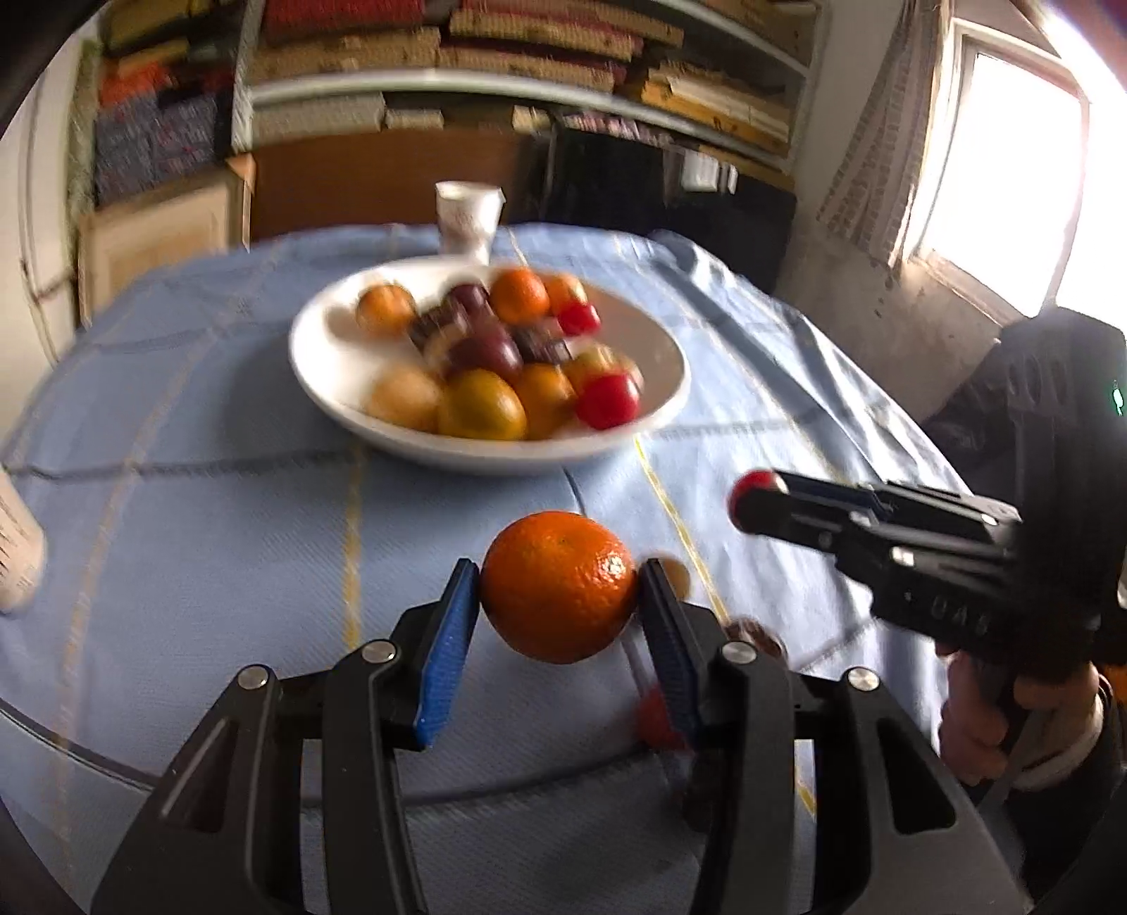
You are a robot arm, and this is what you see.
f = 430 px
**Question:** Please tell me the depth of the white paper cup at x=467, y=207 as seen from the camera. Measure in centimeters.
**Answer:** Close to 38 centimeters.

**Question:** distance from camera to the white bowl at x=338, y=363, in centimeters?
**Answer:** Maybe 24 centimeters.

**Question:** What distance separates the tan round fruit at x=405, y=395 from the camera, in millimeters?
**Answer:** It's roughly 190 millimeters from the lens.

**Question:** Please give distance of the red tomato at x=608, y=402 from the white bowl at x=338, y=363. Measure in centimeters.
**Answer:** About 17 centimeters, straight-line.

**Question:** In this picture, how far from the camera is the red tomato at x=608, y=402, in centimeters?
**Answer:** Its depth is about 20 centimeters.

